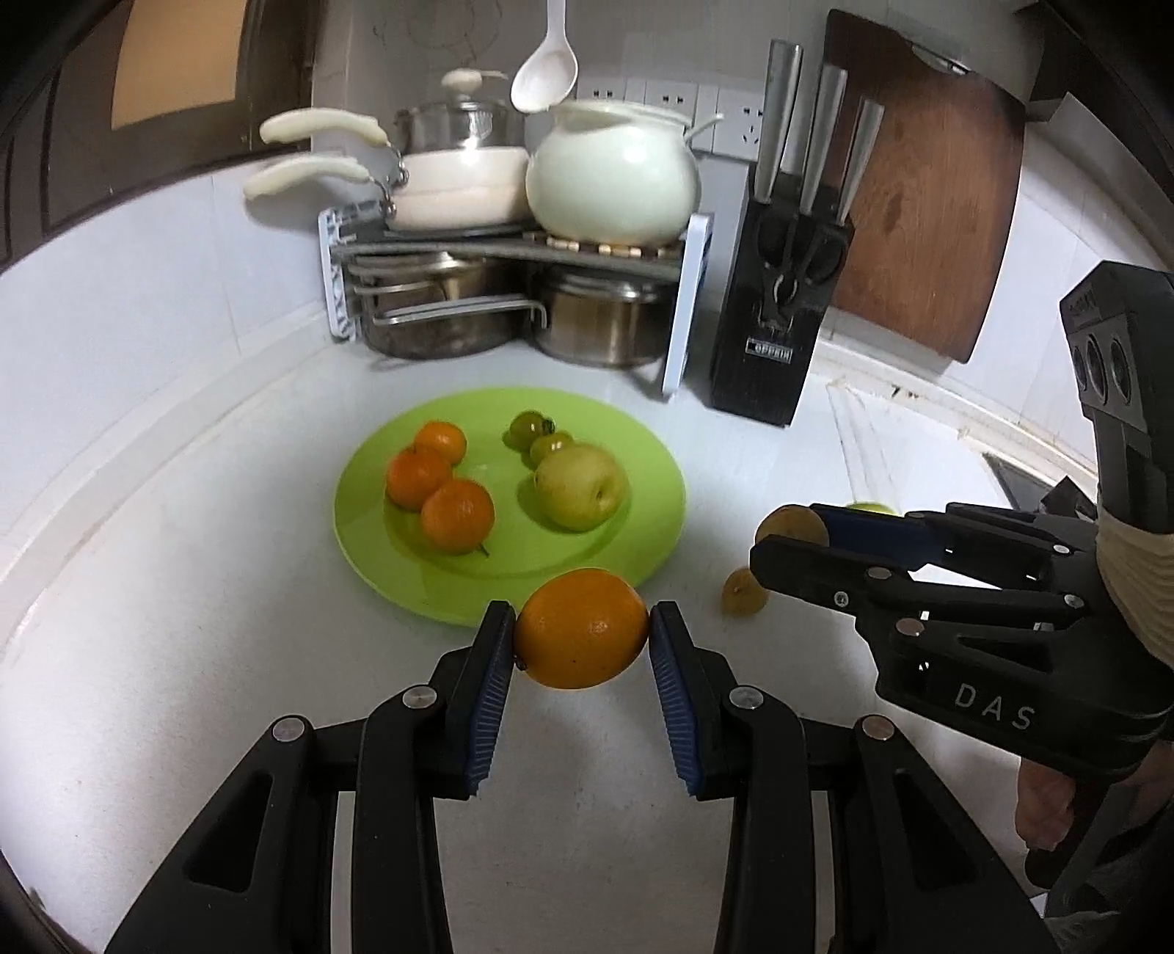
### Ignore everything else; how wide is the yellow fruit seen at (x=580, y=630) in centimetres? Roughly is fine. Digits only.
4

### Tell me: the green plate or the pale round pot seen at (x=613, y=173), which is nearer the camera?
green plate

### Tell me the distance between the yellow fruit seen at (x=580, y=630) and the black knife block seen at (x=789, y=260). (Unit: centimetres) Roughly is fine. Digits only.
32

